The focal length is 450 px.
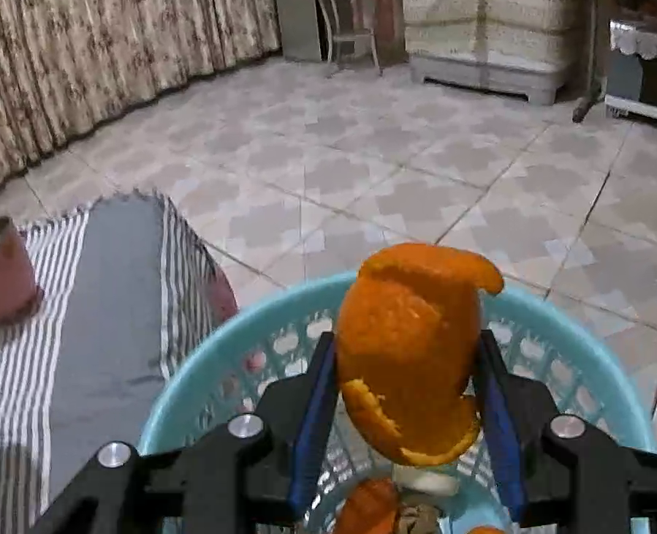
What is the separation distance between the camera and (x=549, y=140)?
1412mm

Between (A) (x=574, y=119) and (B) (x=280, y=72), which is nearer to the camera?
(A) (x=574, y=119)

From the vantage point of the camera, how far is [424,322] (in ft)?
0.33

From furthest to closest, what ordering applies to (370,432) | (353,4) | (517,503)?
(353,4)
(370,432)
(517,503)

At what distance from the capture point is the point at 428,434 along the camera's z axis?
100 millimetres

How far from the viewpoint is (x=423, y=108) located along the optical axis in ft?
5.80

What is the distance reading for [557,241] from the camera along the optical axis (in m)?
1.01

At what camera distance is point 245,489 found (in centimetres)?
6.6

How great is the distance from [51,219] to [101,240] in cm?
12.0

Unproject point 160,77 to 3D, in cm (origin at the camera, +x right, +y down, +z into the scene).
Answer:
(-106.1, -109.9, 243.1)

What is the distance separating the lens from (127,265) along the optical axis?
36.1 centimetres

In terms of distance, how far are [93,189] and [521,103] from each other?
1845 mm

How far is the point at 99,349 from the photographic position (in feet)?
0.94

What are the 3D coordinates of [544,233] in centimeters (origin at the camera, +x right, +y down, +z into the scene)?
(54.1, -7.8, 103.8)

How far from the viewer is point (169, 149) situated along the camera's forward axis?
184.6 cm

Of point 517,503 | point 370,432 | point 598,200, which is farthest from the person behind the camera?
point 598,200

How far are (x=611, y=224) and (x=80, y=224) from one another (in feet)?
3.83

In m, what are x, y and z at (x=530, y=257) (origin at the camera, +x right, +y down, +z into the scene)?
(0.470, -0.016, 0.982)

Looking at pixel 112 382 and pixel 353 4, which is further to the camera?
pixel 353 4

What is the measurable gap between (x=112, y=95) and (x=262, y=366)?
2.55 m

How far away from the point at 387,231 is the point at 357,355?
1.07 m

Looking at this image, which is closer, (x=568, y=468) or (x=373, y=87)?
(x=568, y=468)

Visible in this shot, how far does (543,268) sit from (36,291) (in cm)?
96.4
